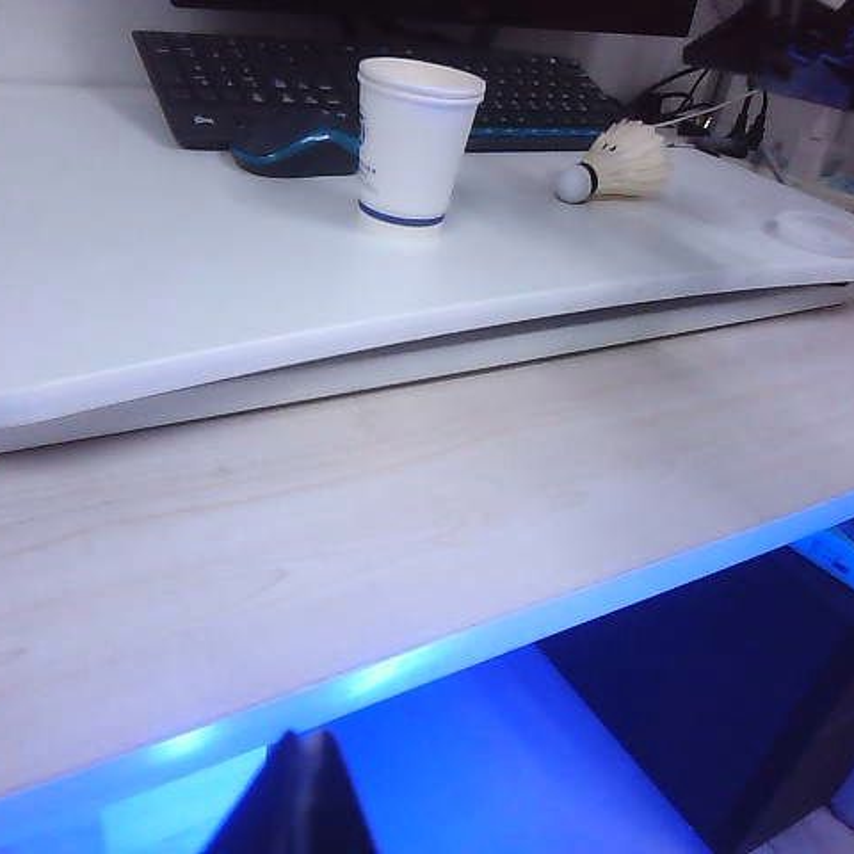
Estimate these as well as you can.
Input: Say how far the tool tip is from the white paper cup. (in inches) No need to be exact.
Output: 16 inches
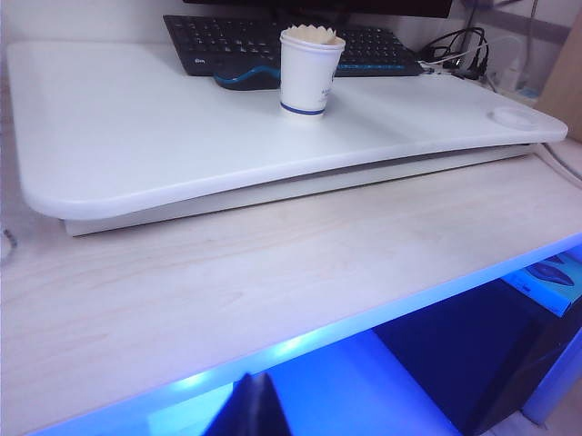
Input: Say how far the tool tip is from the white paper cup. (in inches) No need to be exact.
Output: 16 inches
